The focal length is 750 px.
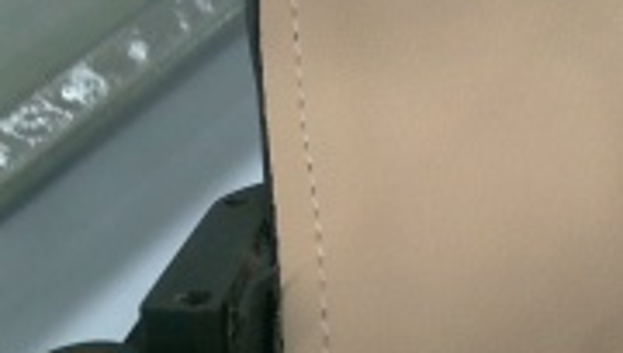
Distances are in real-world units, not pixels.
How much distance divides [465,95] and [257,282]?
3.3 centimetres

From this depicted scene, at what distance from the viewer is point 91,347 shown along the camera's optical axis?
0.262 ft

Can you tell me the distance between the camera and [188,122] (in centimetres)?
29.0

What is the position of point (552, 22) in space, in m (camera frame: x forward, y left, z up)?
(0.089, -0.029, 0.019)

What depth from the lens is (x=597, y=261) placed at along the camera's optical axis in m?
0.08

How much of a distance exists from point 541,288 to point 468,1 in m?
0.04

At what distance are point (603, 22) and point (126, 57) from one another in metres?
0.23

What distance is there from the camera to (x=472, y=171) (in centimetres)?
8.6

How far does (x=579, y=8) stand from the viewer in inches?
3.50

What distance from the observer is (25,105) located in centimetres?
28.5

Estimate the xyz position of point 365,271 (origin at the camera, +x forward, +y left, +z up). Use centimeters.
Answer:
(8.5, -0.6, -1.1)

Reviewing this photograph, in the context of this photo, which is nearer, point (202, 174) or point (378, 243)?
point (378, 243)

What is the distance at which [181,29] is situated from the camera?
0.30 m

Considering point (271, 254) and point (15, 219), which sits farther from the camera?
point (15, 219)

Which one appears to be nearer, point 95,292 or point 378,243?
point 378,243

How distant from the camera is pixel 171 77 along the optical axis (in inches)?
11.67

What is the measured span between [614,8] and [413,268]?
0.130 ft

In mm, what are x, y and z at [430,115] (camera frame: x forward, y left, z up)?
(89, -14, 7)

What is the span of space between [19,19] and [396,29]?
0.24 meters

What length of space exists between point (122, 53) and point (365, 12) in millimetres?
213

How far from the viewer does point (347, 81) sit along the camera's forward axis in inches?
3.67

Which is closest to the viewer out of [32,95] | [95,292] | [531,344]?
[531,344]

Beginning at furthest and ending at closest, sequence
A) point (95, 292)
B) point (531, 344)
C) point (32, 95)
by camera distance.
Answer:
point (32, 95)
point (95, 292)
point (531, 344)
